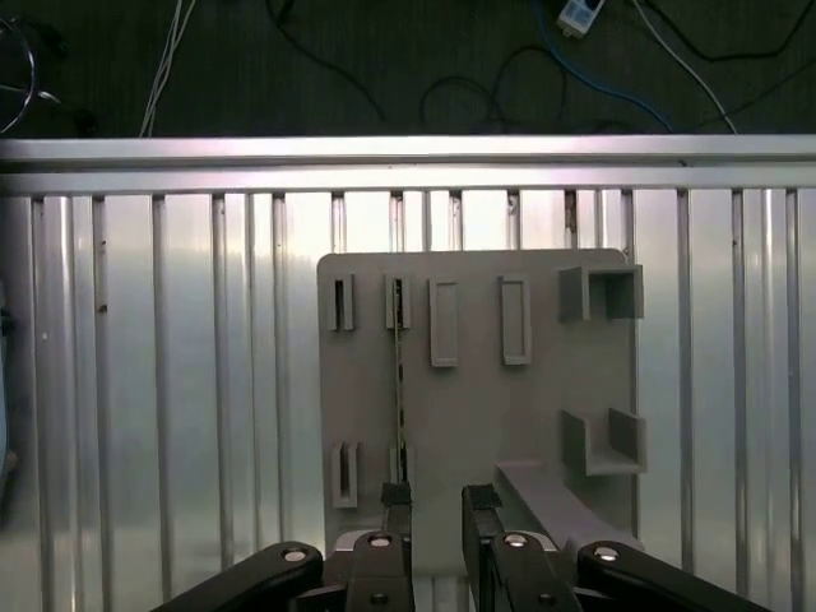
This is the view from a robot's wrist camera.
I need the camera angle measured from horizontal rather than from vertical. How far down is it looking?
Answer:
88 deg
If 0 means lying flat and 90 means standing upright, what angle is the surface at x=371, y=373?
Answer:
0 deg
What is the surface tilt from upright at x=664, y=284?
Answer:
90 deg
